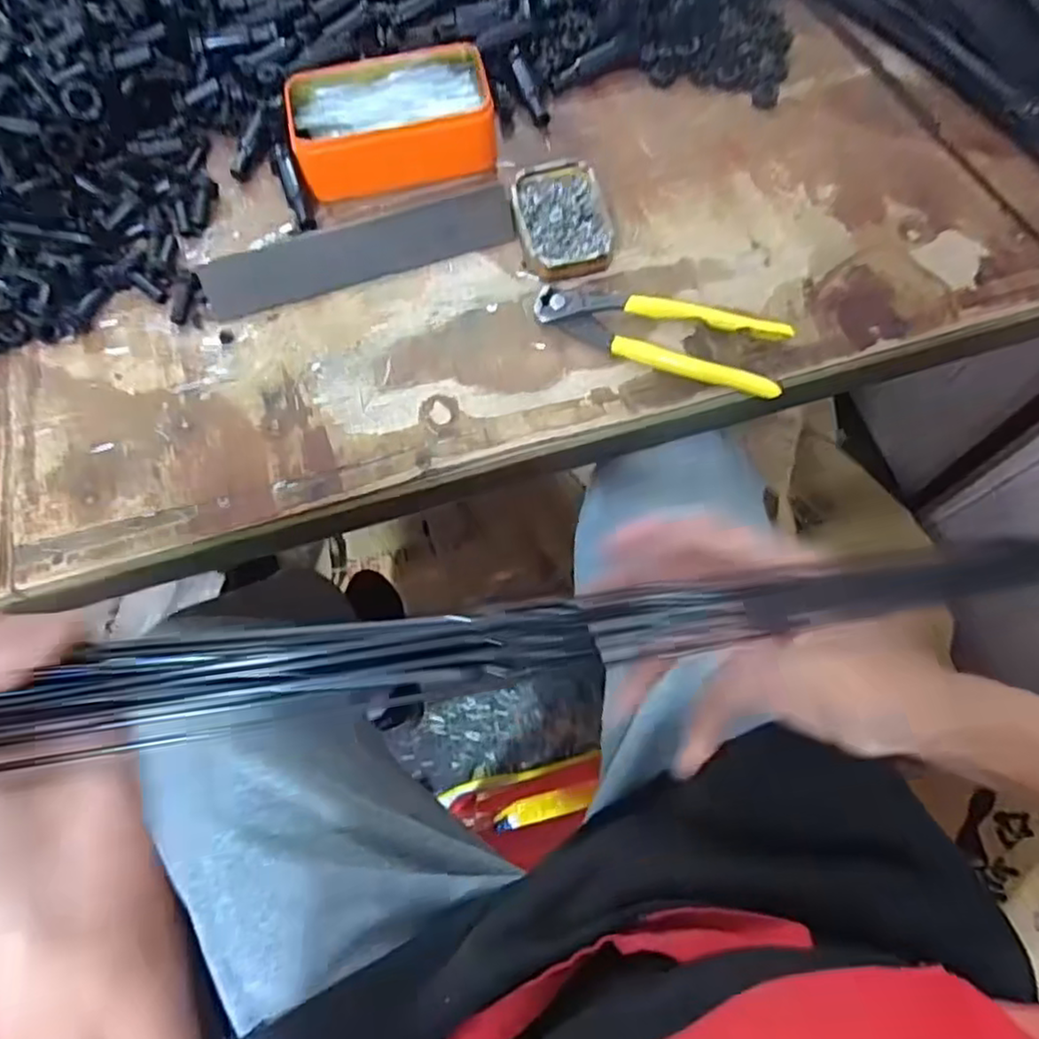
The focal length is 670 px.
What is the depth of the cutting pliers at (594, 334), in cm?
44.4
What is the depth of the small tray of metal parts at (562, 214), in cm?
47.1
